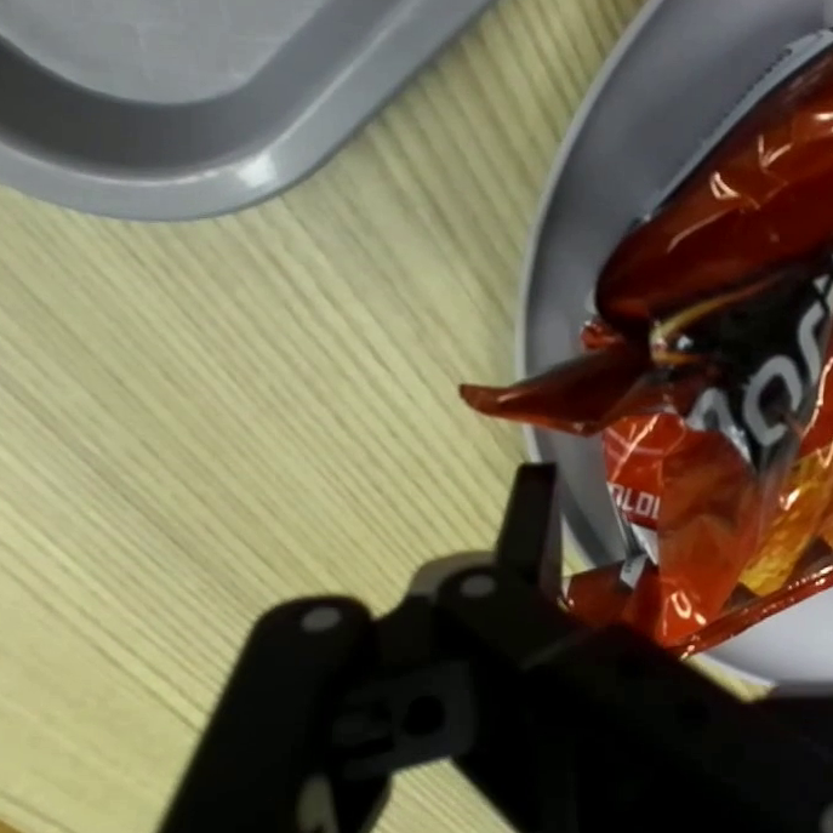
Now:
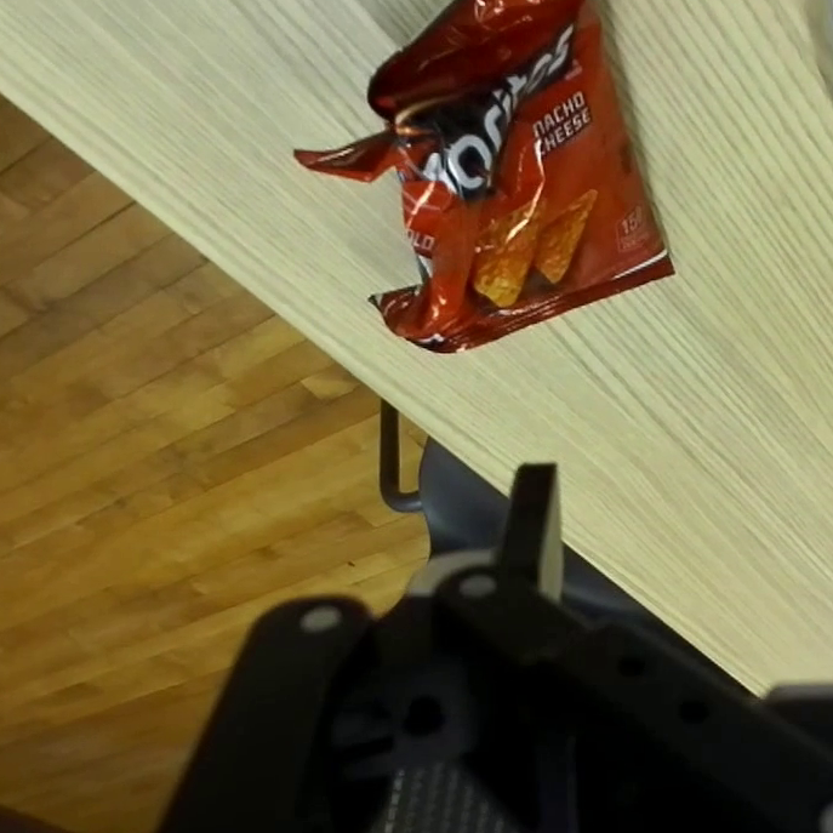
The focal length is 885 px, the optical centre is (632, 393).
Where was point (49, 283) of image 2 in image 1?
out of view
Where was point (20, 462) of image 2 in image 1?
out of view
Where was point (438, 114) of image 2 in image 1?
moved
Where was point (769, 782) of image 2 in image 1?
on the gripper
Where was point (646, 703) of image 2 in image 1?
on the gripper
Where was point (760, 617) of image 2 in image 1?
out of view
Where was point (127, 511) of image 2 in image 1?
out of view
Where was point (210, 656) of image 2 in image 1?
out of view
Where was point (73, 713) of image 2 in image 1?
out of view
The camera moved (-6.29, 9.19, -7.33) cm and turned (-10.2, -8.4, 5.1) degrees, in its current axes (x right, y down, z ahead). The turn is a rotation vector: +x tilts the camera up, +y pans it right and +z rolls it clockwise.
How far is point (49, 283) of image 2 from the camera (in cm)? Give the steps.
In image 1: out of view, so can't triangulate
Estimated depth: about 129.0 cm
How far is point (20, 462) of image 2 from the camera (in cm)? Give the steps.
In image 1: out of view, so can't triangulate
Estimated depth: about 156.0 cm
